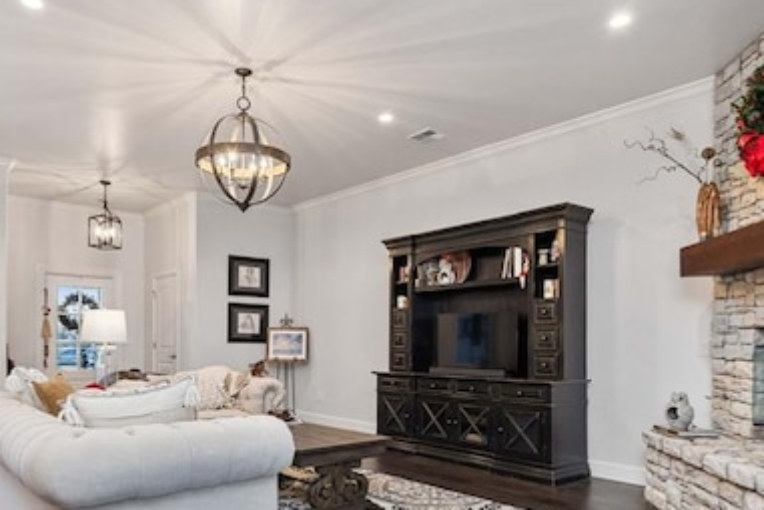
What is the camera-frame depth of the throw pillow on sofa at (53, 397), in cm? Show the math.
Edges: (32, 381), (61, 410)
Actual size parallel to the image plane ≈ 23.6 cm
Size in the image = √((61 - 32)² + (410 - 381)²) = 41 px
Focal length ≈ 610 px
Distance from the camera = focal length · actual size / size in the image = 610 · 23.6 / 41 = 351.1 cm
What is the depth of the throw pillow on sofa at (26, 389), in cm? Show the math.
Edges: (33, 368), (33, 407)
Actual size parallel to the image plane ≈ 24.0 cm
Size in the image = 407 - 368 = 39 px
Distance from the camera = focal length · actual size / size in the image = 610 · 24.0 / 39 = 375.4 cm
